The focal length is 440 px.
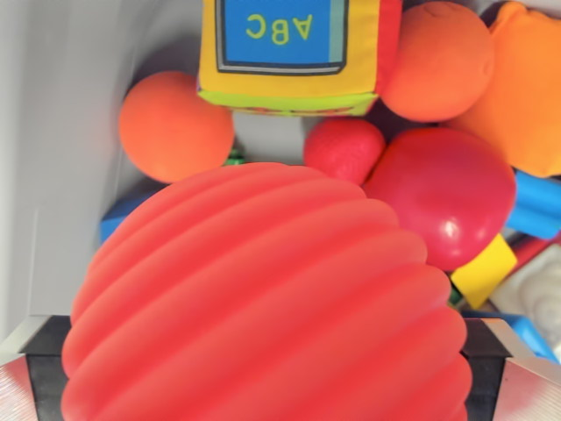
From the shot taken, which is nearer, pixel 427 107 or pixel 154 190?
pixel 427 107

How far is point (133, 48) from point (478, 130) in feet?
0.64

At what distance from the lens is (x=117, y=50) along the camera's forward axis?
0.733ft

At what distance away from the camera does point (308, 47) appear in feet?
0.59

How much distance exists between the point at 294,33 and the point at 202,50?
0.04 meters

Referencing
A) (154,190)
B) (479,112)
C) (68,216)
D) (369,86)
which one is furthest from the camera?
(154,190)

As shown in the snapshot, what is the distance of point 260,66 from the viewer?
18.1 centimetres

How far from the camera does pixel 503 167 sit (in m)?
0.23

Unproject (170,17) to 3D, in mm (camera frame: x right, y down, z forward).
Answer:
(-64, -107, 246)

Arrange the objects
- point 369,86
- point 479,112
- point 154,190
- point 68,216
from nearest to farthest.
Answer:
point 369,86, point 68,216, point 479,112, point 154,190

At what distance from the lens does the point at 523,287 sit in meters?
0.28

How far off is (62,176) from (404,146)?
0.17 m

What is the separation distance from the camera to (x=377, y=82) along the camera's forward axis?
180mm

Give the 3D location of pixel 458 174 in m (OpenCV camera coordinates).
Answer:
(0.086, -0.019, 0.223)

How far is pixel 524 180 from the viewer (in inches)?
10.26

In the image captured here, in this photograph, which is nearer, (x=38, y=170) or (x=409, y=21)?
(x=38, y=170)

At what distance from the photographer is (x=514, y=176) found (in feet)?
0.85

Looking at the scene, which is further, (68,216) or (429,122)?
(429,122)

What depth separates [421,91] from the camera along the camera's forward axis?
0.727ft

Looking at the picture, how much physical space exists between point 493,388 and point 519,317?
7.12 inches

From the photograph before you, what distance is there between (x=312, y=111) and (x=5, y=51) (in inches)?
4.76

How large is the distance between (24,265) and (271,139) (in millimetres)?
153

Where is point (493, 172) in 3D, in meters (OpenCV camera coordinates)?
(0.105, -0.020, 0.226)
